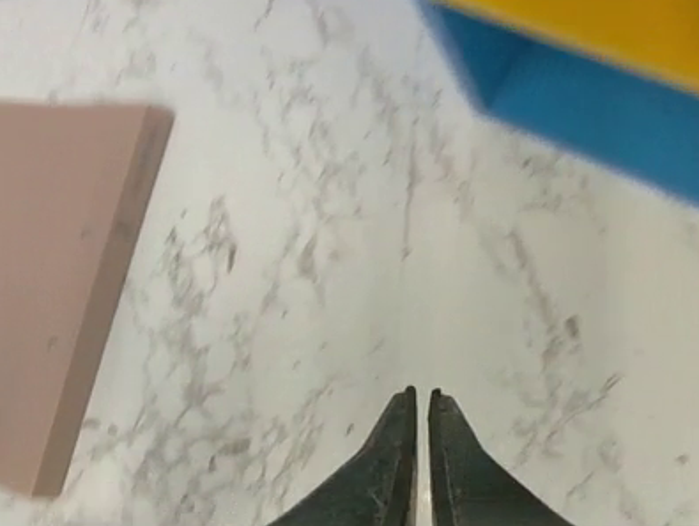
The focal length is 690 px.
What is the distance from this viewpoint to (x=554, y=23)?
0.989 ft

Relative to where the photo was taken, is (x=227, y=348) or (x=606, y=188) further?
(x=227, y=348)

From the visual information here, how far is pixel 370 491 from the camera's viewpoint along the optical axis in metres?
0.09

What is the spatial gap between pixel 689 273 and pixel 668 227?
3.1cm

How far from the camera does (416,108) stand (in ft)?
1.60

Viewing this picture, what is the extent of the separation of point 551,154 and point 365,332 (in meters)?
0.17

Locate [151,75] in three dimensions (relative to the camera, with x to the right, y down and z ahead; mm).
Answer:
(-161, -153, 604)

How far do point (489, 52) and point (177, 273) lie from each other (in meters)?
0.28

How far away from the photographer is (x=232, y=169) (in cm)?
54.1

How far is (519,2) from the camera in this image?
12.27 inches

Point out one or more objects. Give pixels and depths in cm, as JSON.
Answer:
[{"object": "brownish-pink board", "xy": [22, 287], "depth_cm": 58.0}]

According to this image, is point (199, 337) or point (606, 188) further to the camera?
point (199, 337)

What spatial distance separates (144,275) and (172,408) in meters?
0.11

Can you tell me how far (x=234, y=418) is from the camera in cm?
47.9

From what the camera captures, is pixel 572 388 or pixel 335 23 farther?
pixel 335 23

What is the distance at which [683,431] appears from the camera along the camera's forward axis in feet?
1.17

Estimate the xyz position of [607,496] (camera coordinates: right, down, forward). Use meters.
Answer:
(0.144, 0.130, 0.363)

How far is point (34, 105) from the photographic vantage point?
0.65m
